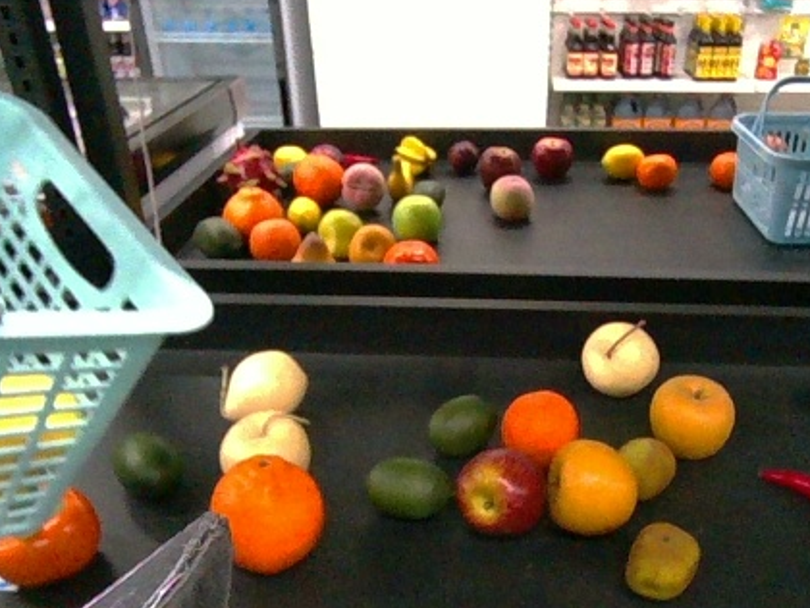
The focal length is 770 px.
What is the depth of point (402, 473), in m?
0.723
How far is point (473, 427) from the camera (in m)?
0.797
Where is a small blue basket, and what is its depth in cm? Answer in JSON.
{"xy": [801, 176], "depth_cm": 129.8}
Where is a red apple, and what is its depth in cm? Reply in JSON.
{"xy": [500, 493], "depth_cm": 67.8}
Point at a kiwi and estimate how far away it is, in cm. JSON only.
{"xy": [645, 466], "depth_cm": 74.5}
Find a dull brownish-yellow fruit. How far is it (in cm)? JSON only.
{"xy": [664, 560], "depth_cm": 63.4}
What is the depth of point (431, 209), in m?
1.337
